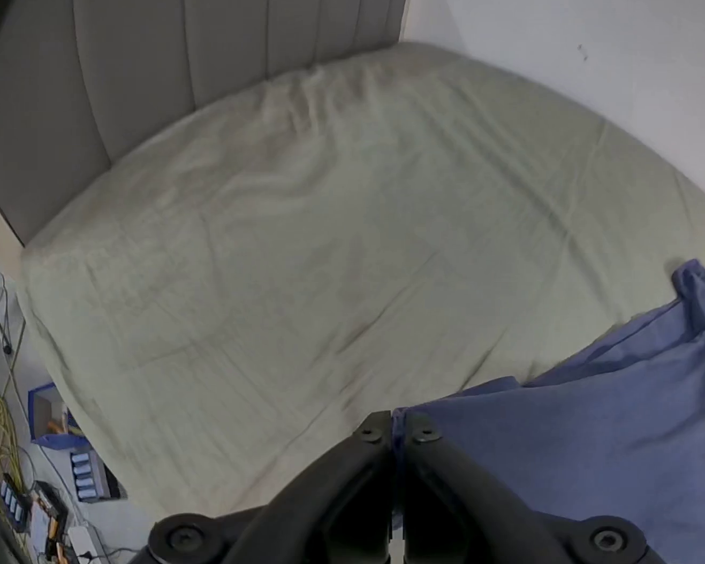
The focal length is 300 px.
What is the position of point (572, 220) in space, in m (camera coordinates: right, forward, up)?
(0.256, 0.289, 0.075)

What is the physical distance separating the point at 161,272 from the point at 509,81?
889 millimetres

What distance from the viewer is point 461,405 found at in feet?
0.549

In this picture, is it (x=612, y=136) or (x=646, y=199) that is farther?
(x=612, y=136)

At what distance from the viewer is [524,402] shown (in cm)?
16.6

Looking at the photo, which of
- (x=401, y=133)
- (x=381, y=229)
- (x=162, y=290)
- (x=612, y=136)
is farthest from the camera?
(x=612, y=136)

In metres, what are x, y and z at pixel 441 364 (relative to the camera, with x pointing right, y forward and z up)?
(0.058, 0.189, -0.055)

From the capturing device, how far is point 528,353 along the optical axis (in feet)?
0.639

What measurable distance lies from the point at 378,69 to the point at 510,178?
1.347ft

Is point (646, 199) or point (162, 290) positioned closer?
point (162, 290)

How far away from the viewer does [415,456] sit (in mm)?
74

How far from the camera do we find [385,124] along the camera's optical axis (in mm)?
367

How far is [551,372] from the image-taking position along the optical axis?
0.184 meters

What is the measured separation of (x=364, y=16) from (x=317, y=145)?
0.568 m

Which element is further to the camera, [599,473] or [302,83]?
[302,83]

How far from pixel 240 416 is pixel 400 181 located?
25.3cm

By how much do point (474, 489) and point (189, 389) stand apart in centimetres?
17.8

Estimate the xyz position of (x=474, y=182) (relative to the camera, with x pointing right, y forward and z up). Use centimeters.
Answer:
(13.2, 30.7, 11.2)

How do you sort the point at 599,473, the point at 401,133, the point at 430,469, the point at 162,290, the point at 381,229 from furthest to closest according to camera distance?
the point at 401,133 > the point at 381,229 > the point at 162,290 > the point at 599,473 > the point at 430,469

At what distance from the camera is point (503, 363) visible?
7.47 inches

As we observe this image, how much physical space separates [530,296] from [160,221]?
0.340 meters

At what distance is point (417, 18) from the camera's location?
751 mm

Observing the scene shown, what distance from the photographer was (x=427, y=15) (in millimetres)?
725
